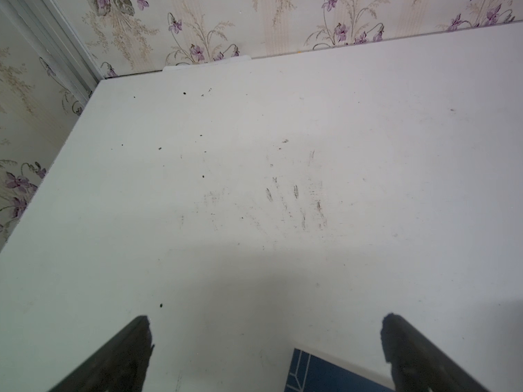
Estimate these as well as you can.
Query: How should I move — left/right, up/down — so the gripper aims at the blue book at (332, 382)? Roughly is fine.
Result: Right by 3 centimeters, down by 6 centimeters.
Query: How far from the camera would you say the blue book at (332, 382) is? Roughly is fine.
Result: 13 centimeters.
